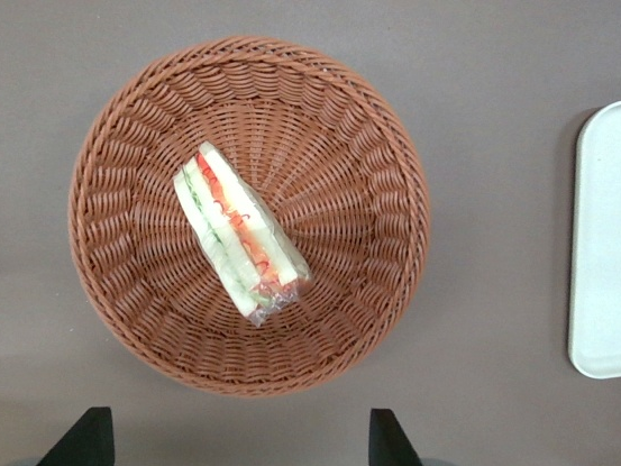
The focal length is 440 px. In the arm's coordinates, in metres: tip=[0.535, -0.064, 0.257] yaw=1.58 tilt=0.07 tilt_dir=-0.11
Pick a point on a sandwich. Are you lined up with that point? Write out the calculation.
Sandwich: at (238, 236)
Going straight down, the gripper lands at: (258, 313)
Error right in the picture ≈ -0.015 m
Error up in the picture ≈ 0.046 m
Picture right, in the arm's axes = (cos(yaw), sin(yaw)) = (cos(1.58), sin(1.58)) = (-0.009, 1.000)
Picture up, in the arm's axes = (-sin(yaw), cos(yaw)) = (-1.000, -0.009)
Move = error right * picture right + error up * picture up = -0.015 * (-0.009, 1.000) + 0.046 * (-1.000, -0.009) = (-0.046, -0.015) m
Target = tip + move = (0.535, -0.064) + (-0.046, -0.015) = (0.489, -0.079) m
Distance to move = sqrt((-0.046)^2 + (-0.015)^2) = 0.048 m
Lined up (within 0.02 m)? 0.048 >= 0.02, so no
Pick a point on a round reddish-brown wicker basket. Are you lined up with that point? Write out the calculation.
Round reddish-brown wicker basket: at (118, 291)
Going straight down, the gripper lands at: (258, 313)
Error right in the picture ≈ -0.127 m
Error up in the picture ≈ -0.011 m (measured in the arm's xy plane; from this camera angle, the point appears above the landing spot)
Picture right, in the arm's axes = (cos(yaw), sin(yaw)) = (cos(1.58), sin(1.58)) = (-0.009, 1.000)
Picture up, in the arm's axes = (-sin(yaw), cos(yaw)) = (-1.000, -0.009)
Move = error right * picture right + error up * picture up = -0.127 * (-0.009, 1.000) + (-0.011) * (-1.000, -0.009) = (0.012, -0.127) m
Target = tip + move = (0.535, -0.064) + (0.012, -0.127) = (0.547, -0.191) m
Distance to move = sqrt(0.012^2 + (-0.127)^2) = 0.128 m
Lined up (within 0.02 m)? 0.128 >= 0.02, so no
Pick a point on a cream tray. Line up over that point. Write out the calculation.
Cream tray: at (602, 236)
Going straight down, the gripper lands at: (258, 313)
Error right in the picture ≈ 0.318 m
Error up in the picture ≈ 0.029 m
Picture right, in the arm's axes = (cos(yaw), sin(yaw)) = (cos(1.58), sin(1.58)) = (-0.009, 1.000)
Picture up, in the arm's axes = (-sin(yaw), cos(yaw)) = (-1.000, -0.009)
Move = error right * picture right + error up * picture up = 0.318 * (-0.009, 1.000) + 0.029 * (-1.000, -0.009) = (-0.032, 0.318) m
Target = tip + move = (0.535, -0.064) + (-0.032, 0.318) = (0.503, 0.254) m
Distance to move = sqrt((-0.032)^2 + 0.318^2) = 0.320 m
Lined up to begin with (within 0.02 m)? 0.320 >= 0.02, so no
